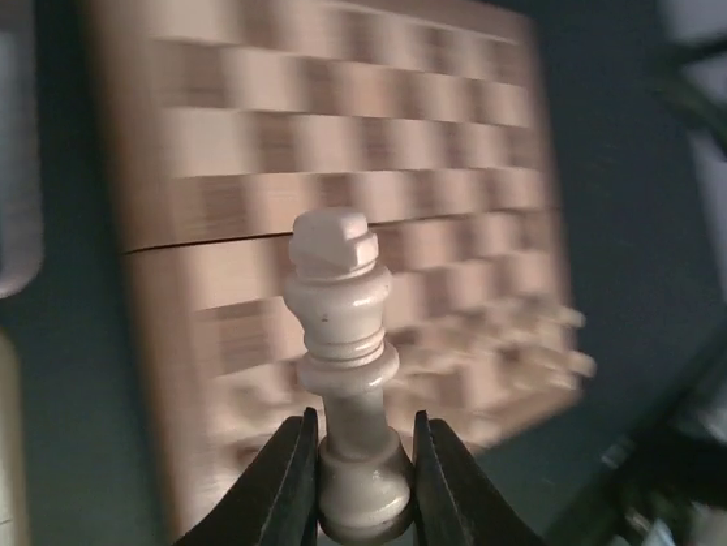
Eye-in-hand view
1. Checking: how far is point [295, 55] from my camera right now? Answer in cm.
25.1
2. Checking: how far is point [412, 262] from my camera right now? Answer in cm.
28.9
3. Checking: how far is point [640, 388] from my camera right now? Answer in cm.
49.5
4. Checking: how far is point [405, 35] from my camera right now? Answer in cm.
29.7
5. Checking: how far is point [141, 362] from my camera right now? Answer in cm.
22.3
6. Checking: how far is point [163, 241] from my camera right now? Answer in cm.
20.8
